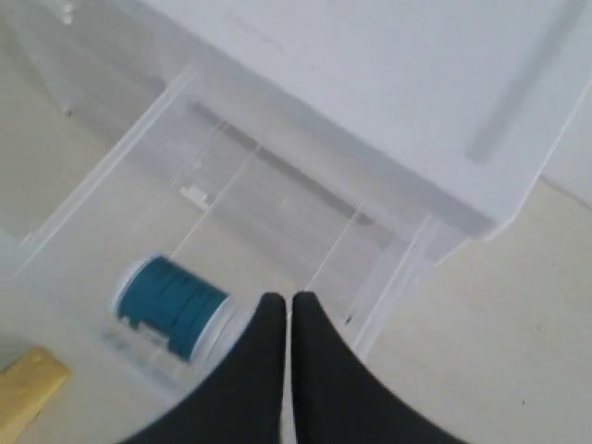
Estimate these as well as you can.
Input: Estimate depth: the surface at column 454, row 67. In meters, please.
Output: It's 0.206 meters away.
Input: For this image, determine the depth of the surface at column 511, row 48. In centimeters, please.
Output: Roughly 21.6 centimeters from the viewpoint.
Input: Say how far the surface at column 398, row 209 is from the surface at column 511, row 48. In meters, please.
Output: 0.093 meters or so.
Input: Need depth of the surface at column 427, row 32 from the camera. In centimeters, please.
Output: Around 21.5 centimeters.
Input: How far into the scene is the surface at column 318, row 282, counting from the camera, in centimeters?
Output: The surface at column 318, row 282 sits about 40.2 centimeters away.
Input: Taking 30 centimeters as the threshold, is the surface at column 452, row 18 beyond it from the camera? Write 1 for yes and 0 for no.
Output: 0
